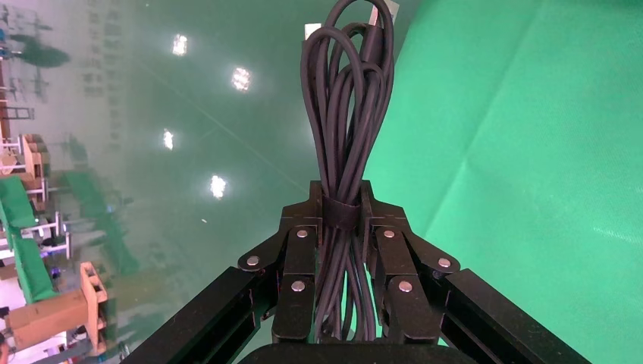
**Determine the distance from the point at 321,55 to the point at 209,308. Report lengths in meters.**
0.11 m

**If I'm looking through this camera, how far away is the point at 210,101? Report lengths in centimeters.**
59 cm

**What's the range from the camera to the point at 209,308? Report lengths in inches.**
3 in

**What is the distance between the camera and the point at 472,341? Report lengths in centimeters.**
9 cm

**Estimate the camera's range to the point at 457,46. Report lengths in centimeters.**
30 cm

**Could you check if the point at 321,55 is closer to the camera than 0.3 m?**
yes

